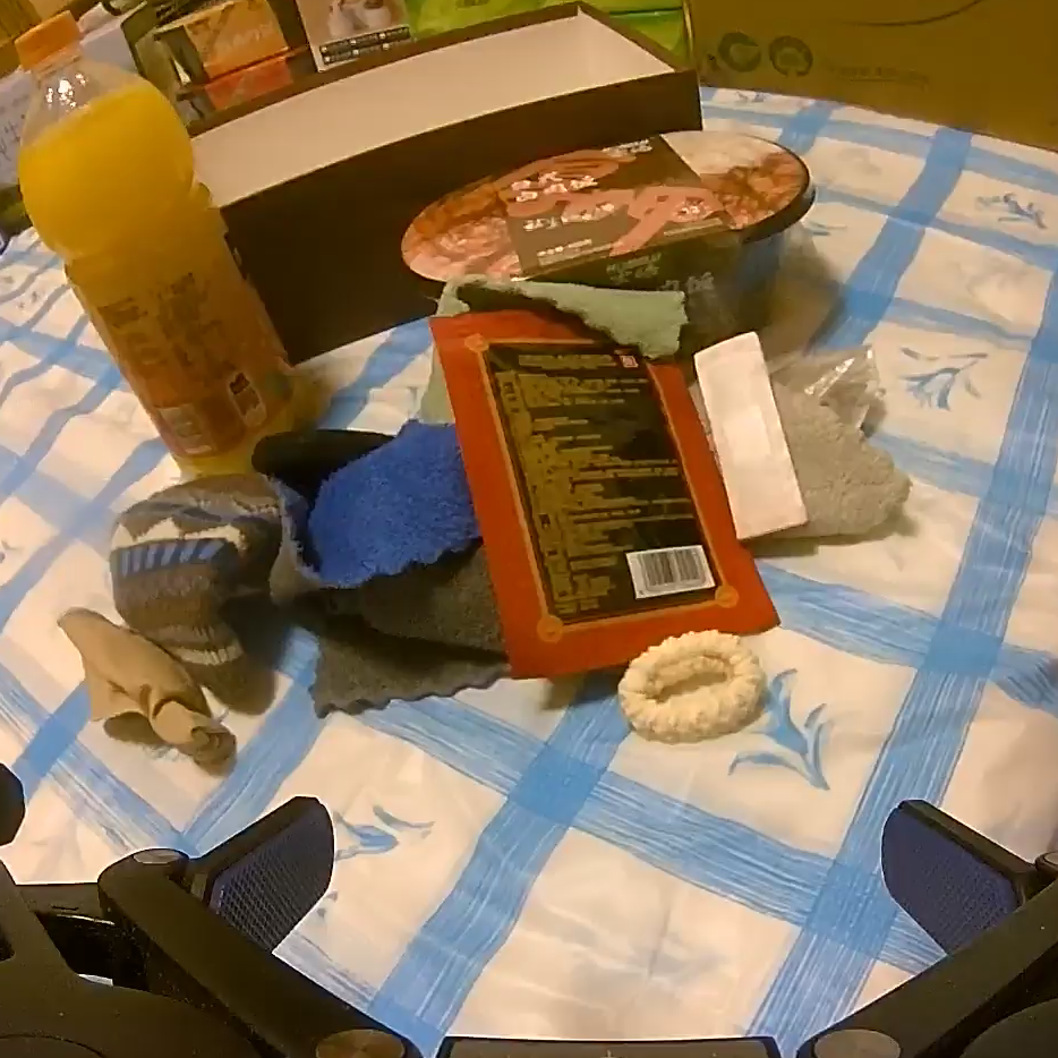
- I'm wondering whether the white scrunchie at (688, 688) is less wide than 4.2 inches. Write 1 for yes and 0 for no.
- 1
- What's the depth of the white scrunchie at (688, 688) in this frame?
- 13 inches
